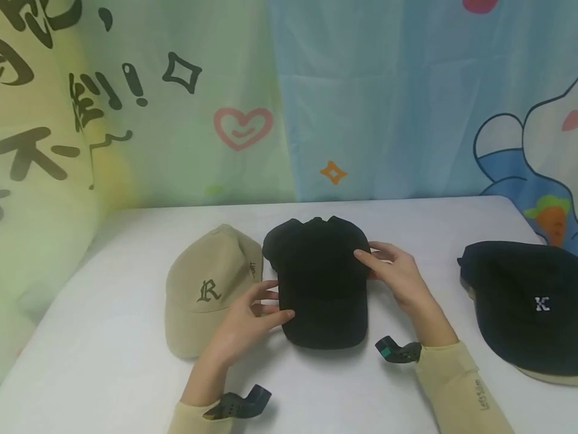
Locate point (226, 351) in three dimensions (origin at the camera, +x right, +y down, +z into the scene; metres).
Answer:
(-0.080, 0.191, 0.386)

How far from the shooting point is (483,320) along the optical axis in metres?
0.488

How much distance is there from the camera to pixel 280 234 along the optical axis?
54.2 cm

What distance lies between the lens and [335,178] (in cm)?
68.1

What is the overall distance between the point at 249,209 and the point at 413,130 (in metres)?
0.436

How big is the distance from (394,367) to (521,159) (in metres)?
0.525

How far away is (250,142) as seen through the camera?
25.42 inches

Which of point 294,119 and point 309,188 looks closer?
point 294,119

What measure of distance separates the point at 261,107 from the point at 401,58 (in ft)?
0.864

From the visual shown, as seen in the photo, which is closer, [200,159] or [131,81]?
[131,81]

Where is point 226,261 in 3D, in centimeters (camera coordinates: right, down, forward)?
(-11.1, 8.7, 53.5)

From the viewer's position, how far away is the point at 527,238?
1.962 ft

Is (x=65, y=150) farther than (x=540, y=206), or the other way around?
(x=540, y=206)

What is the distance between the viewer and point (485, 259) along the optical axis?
52.6 cm

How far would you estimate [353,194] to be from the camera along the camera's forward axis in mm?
718

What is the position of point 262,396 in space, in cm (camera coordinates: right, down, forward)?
(-3.4, 25.9, 38.9)

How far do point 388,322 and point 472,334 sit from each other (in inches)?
5.56

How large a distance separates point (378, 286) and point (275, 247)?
0.211 meters

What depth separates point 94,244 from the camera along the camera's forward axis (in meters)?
0.674

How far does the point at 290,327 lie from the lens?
467mm

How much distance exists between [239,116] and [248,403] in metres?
0.523
